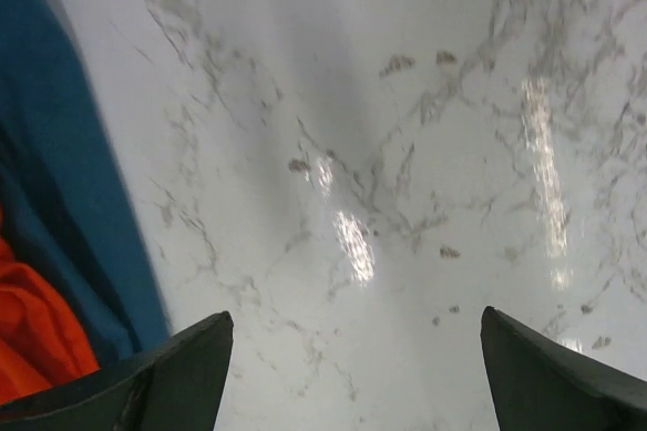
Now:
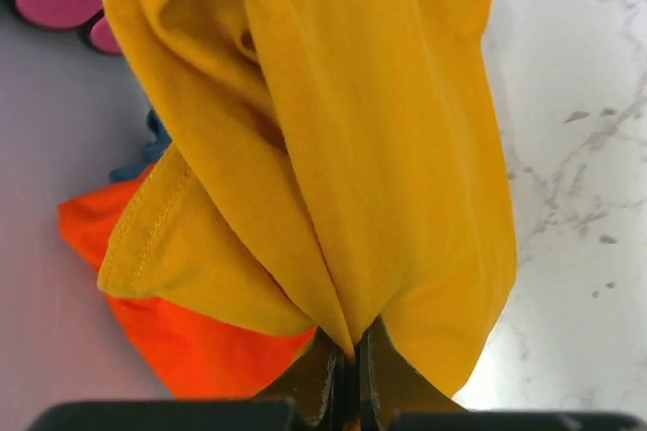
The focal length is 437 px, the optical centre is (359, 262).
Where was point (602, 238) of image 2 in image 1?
[441, 252]
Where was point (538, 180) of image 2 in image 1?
[348, 170]
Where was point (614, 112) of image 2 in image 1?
[454, 58]
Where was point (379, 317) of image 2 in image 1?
moved
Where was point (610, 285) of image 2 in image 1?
[454, 309]
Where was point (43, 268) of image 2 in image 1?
out of view
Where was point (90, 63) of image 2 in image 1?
out of view
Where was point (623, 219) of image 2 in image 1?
[469, 225]
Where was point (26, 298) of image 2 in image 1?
out of view
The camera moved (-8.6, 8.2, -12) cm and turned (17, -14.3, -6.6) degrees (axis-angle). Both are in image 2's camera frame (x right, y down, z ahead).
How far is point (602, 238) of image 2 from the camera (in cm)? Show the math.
Match in image 1: (441, 252)
Lens distortion: small
Corrected for the turn = (441, 252) rotated by (-17, 14.3, 6.6) degrees = (562, 408)
Parallax in y = 408 - 238 = 170 px
Pixels from centre = 408 - 262 = 146 px
Depth = (focal length * move down - pixels from centre * move ahead) / parallax = (437 * 8.2 - 146 * (-12)) / 170 = (3583.4 - (-1752)) / 170 = 5335.4 / 170 = 31.4 cm
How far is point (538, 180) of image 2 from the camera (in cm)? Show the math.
Match in image 1: (348, 170)
Lens distortion: small
Corrected for the turn = (348, 170) rotated by (-17, 14.3, 6.6) degrees = (462, 307)
Parallax in y = 307 - 180 = 127 px
Pixels from centre = 307 - 262 = 45 px
Depth = (focal length * move down - pixels from centre * move ahead) / parallax = (437 * 8.2 - 45 * (-12)) / 127 = (3583.4 - (-540)) / 127 = 4123.4 / 127 = 32.5 cm
